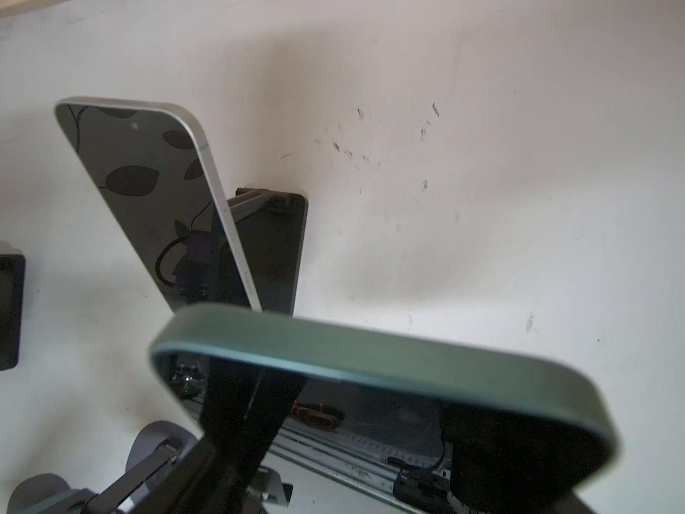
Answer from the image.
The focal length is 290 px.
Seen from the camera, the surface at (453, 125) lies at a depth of 259 millimetres.
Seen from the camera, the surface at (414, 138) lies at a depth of 265 millimetres.
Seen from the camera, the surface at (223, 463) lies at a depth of 64 millimetres.
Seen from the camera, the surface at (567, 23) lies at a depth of 247 millimetres.
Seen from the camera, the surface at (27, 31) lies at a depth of 356 millimetres.
